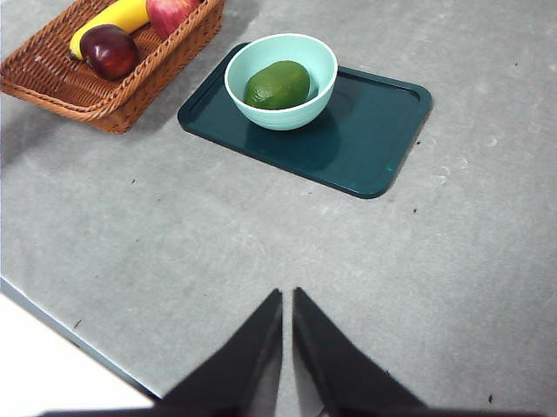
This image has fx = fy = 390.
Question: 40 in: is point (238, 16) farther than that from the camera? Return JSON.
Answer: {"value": false}

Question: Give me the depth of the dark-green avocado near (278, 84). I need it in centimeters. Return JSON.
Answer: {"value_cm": 41.1}

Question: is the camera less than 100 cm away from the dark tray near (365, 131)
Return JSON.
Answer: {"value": true}

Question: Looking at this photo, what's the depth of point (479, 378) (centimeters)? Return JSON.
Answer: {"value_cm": 29.6}

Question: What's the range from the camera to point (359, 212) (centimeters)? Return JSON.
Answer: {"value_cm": 38.3}

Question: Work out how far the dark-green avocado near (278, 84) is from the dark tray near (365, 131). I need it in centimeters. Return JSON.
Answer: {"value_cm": 10.7}

